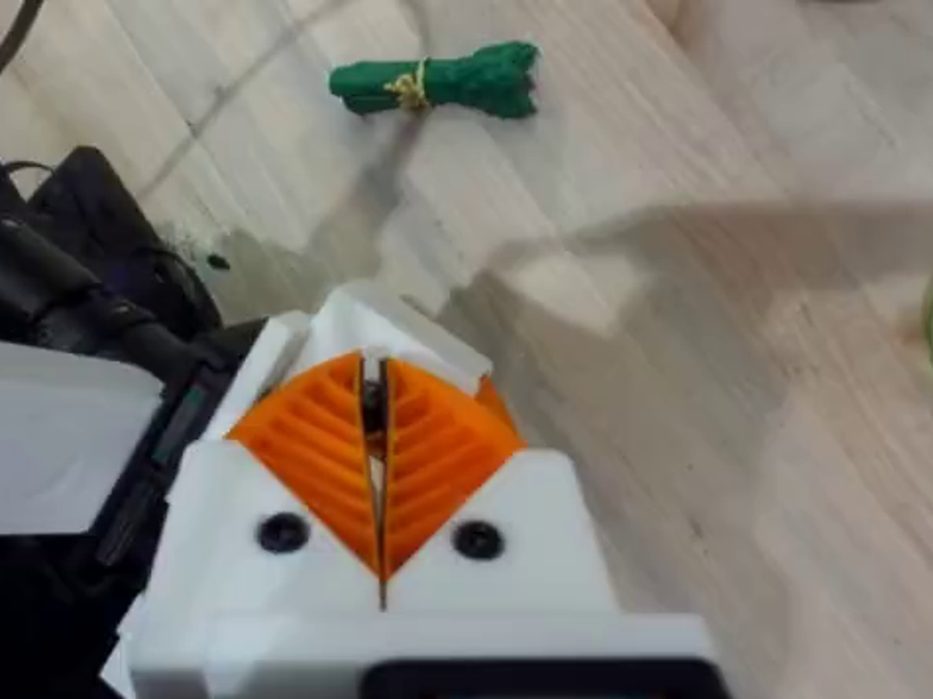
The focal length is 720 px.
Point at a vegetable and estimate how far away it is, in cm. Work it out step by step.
Location: (437, 83)
Endpoints: (327, 80), (533, 80)
Span in the image = 533 - 327 = 206 px
Real span ≈ 10.1 cm
Distance from the camera = focal length × real span / span in the image = 720 × 10.1 / 206 = 35.3 cm
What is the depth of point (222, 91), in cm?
41.5
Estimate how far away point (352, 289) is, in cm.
21.2
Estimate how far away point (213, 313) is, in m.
0.435
